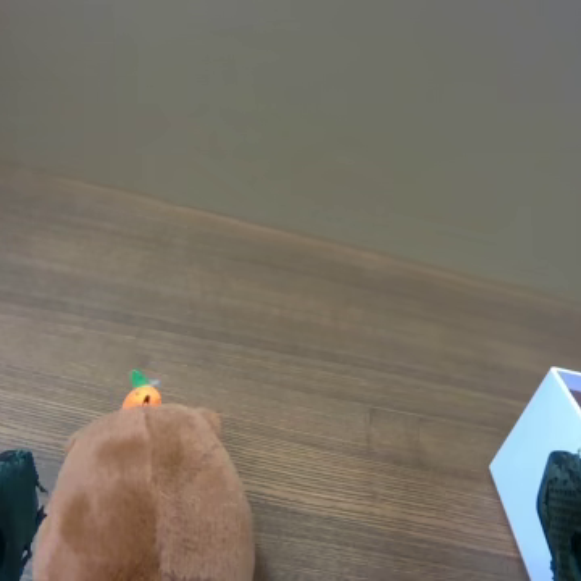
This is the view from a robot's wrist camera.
What is the distance that the fingertips are from the brown plush toy? (in centimetres) Reply in plain English.
=> The brown plush toy sits 12.0 centimeters from the gripper's fingertips.
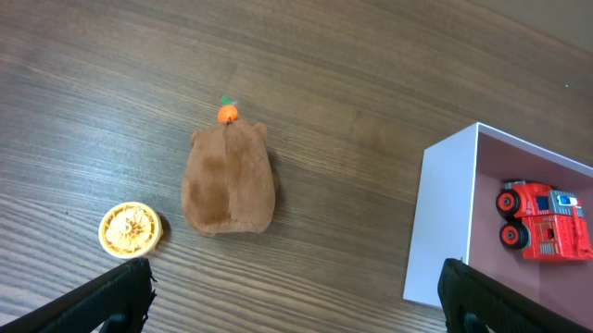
What is the distance that the fingertips are from the brown plush toy? (in centimetres) Reply in plain English.
=> The brown plush toy sits 16.7 centimeters from the gripper's fingertips.
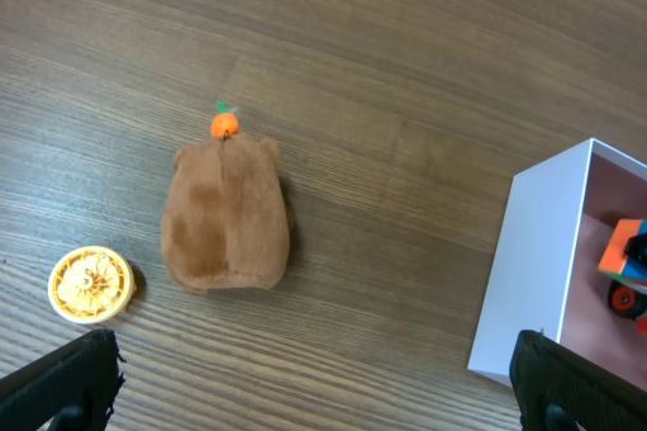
What is the distance that the fingertips are from the small yellow disc? (in centimetres) Reply in plain English.
=> The small yellow disc sits 23.1 centimeters from the gripper's fingertips.
